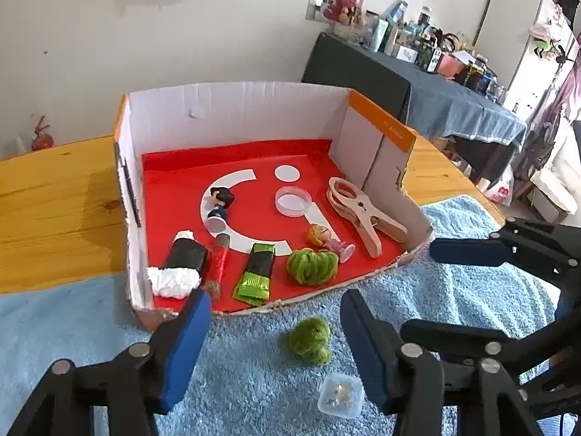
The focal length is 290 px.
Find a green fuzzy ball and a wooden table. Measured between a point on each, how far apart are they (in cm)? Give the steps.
Green fuzzy ball: at (312, 339), depth: about 19.5 cm
Wooden table: at (33, 207), depth: about 26.3 cm
Gap across the image: about 34.8 cm
Depth gap = 26.3 - 19.5 = 6.8 cm
Total distance = sqrt(gap across the image^2 + depth gap^2) = sqrt(34.8^2 + 6.8^2) = 35.5 cm
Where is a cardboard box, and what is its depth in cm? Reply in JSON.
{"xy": [228, 109], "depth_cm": 30.9}
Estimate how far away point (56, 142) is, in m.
1.090
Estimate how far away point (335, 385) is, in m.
0.185
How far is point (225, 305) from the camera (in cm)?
22.7
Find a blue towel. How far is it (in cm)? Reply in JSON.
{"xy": [251, 435], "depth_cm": 16.0}
